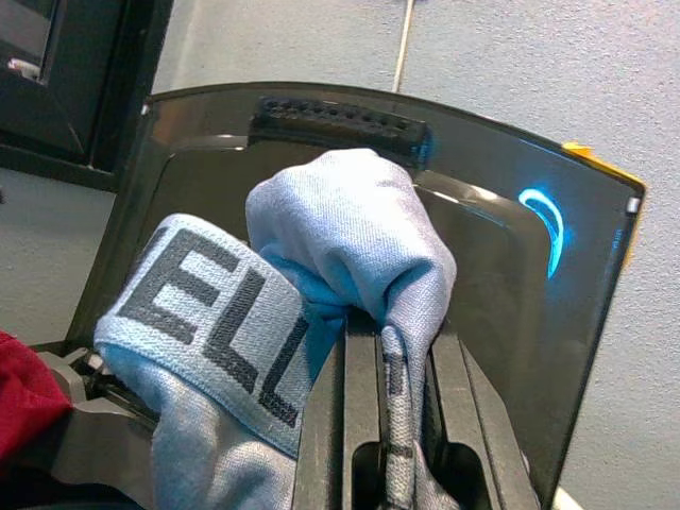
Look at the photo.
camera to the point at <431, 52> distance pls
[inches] 21.5 in
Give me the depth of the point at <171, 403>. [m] 0.080 m
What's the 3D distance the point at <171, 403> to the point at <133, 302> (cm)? 2.2 cm
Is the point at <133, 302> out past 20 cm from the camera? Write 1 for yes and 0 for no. 0
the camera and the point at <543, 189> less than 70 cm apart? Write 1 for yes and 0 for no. 1
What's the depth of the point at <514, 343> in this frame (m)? 0.288 m
